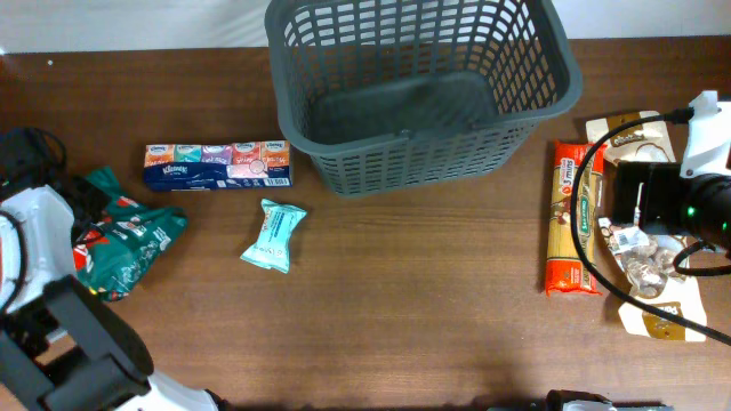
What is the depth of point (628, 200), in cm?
51.2
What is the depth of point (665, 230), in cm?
49.4
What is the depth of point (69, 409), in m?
0.47
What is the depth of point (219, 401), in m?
0.72
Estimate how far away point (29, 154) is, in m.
0.66
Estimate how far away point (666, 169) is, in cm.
48.1
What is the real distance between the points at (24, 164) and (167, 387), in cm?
33.4
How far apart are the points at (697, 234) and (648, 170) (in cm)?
7.8
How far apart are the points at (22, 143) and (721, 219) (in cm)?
75.5
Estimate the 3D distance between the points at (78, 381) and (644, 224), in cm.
54.3
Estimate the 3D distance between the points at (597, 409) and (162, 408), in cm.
51.9
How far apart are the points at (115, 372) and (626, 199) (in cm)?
51.1
